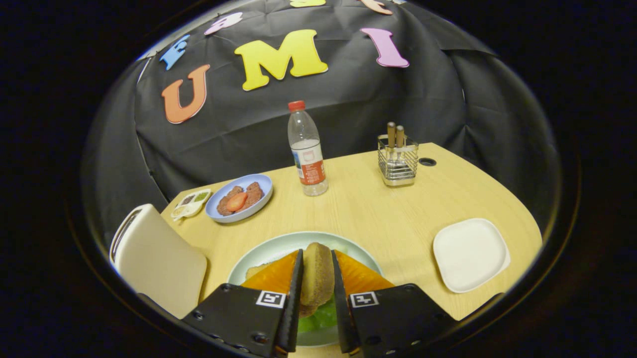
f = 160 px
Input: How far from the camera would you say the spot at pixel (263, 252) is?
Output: 20.7 centimeters.
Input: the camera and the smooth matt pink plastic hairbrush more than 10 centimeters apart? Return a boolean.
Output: No smooth matt pink plastic hairbrush in view, so I can't say.
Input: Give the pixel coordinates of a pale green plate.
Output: (279, 247)
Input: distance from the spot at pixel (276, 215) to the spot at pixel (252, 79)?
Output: 61.4 centimeters.
